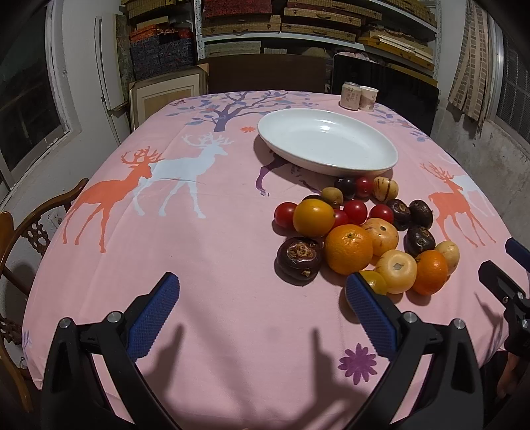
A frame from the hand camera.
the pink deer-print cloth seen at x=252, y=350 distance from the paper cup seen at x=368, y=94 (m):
0.731
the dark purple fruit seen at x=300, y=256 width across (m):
0.041
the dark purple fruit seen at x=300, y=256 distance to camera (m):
0.172
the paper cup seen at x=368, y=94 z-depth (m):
0.513
